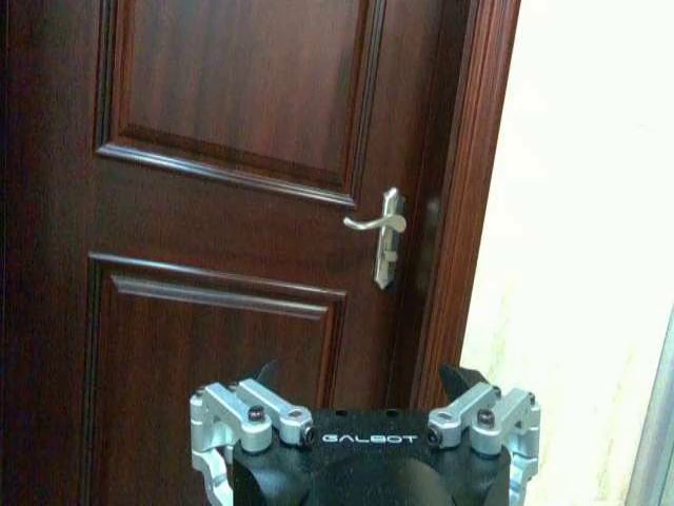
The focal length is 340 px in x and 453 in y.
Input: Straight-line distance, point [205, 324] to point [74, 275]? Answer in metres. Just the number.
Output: 0.215
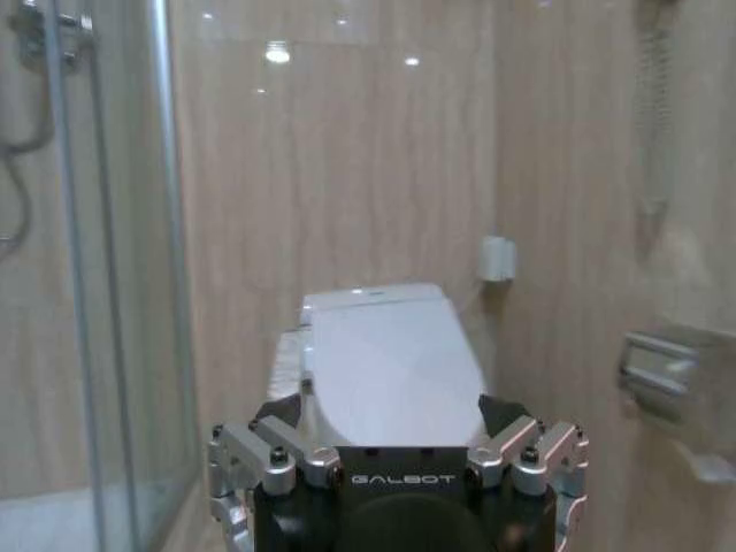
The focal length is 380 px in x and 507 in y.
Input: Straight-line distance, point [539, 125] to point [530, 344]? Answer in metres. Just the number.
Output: 0.474
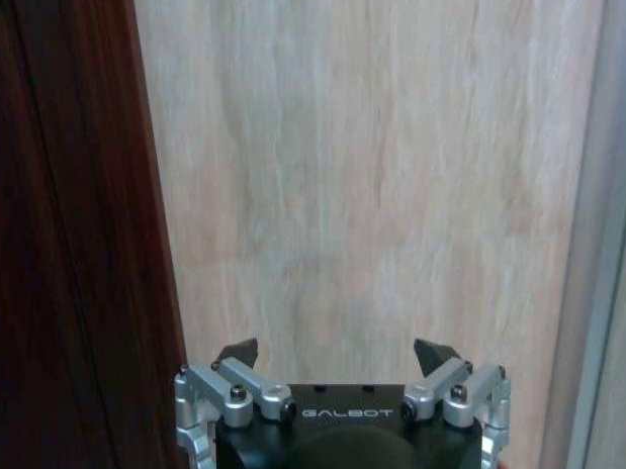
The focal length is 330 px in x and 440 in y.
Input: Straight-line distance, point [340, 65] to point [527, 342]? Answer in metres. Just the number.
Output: 0.354
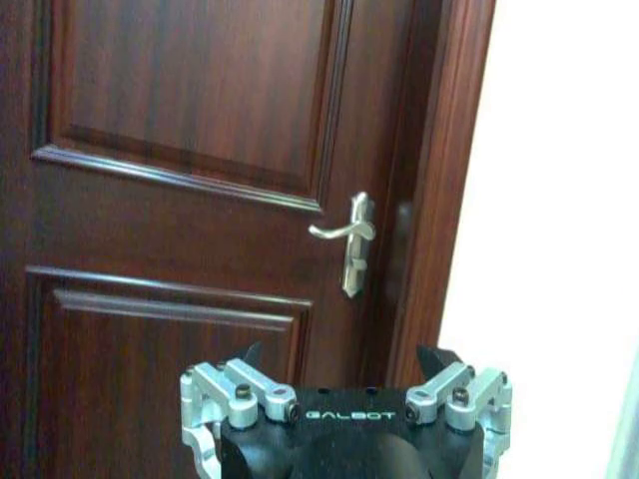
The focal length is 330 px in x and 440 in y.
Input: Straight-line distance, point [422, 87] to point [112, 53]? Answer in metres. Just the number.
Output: 0.478
